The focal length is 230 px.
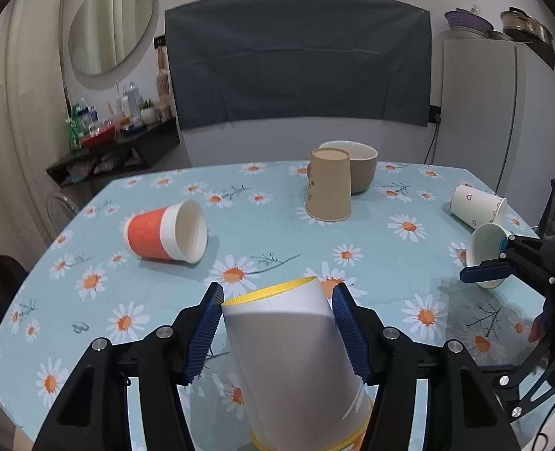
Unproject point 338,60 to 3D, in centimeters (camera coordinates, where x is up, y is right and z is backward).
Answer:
(66.2, 24.6, -74.5)

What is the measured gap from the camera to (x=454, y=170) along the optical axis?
47.6cm

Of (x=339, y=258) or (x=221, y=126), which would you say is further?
(x=221, y=126)

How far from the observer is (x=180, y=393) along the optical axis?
0.139 metres

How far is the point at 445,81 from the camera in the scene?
0.716 meters

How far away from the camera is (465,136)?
0.696 metres

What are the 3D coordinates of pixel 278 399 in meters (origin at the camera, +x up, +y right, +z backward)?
(-0.087, 0.000, -0.093)

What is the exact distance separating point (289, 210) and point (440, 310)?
0.796 ft

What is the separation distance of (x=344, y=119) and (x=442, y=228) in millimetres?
768

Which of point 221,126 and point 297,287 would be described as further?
point 221,126

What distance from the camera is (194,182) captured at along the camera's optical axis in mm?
446

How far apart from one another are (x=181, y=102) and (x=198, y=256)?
90.2 cm

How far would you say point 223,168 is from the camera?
49.5 cm

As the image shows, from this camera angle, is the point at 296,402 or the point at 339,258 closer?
the point at 296,402

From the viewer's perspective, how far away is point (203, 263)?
262 millimetres

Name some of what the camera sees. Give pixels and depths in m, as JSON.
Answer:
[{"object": "white cup", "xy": [297, 368], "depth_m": 0.095}]

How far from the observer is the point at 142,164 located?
758 mm

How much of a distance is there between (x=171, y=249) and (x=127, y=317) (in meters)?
0.091
